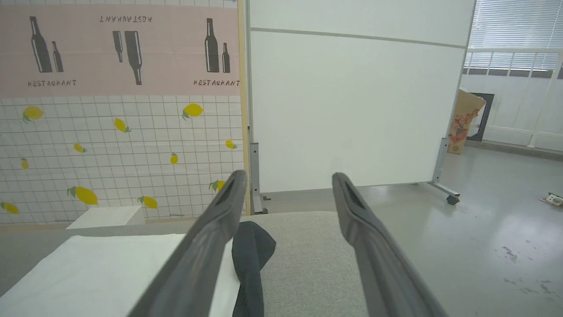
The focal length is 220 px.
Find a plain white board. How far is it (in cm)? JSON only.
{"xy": [354, 95], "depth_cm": 111.2}
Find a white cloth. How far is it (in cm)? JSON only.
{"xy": [89, 281], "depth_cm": 32.2}
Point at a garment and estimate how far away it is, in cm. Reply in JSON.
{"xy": [253, 241], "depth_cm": 35.3}
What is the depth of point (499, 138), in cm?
239.2
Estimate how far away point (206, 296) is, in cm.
6.3
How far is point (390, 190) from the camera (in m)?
1.437
